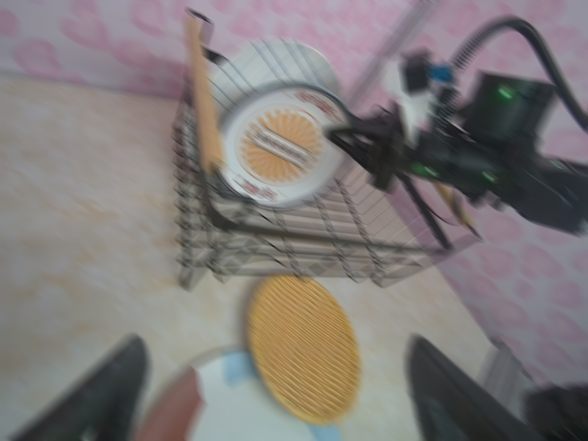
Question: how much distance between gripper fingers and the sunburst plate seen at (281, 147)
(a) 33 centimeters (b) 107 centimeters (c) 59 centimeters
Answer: a

